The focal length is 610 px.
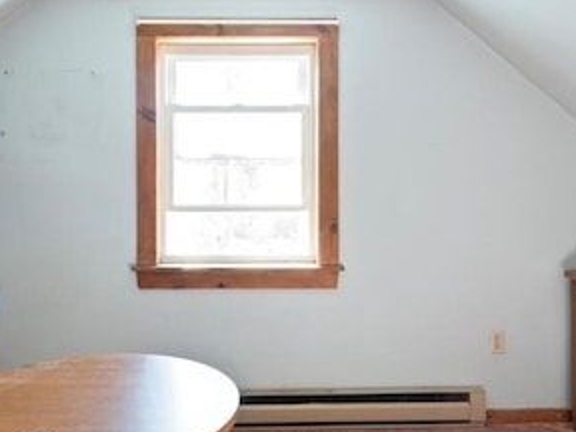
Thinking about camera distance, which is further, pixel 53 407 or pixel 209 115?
pixel 209 115

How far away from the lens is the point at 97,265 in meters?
3.05

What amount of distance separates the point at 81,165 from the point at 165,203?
1.54 ft

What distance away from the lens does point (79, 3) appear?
9.89 feet

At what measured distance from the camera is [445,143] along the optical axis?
324cm

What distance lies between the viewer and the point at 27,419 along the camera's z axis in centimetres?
125

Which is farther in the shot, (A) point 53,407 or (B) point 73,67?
(B) point 73,67

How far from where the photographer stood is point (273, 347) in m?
3.13

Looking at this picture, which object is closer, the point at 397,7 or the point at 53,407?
the point at 53,407

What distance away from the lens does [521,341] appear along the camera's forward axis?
3.27m

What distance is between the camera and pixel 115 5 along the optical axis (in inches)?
119

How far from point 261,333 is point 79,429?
1.95 m

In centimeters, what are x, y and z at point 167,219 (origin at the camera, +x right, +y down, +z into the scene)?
(-65, 2, 317)

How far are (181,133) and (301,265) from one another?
3.08 feet

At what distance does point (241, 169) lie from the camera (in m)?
3.22

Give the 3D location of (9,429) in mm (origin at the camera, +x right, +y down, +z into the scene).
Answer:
(-580, 441, 1202)

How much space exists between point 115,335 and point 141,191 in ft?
2.48

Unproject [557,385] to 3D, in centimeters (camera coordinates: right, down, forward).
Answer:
(139, 89, 330)

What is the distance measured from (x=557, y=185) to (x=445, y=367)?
3.65 feet

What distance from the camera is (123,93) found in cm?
304

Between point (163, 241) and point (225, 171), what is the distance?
1.62 ft
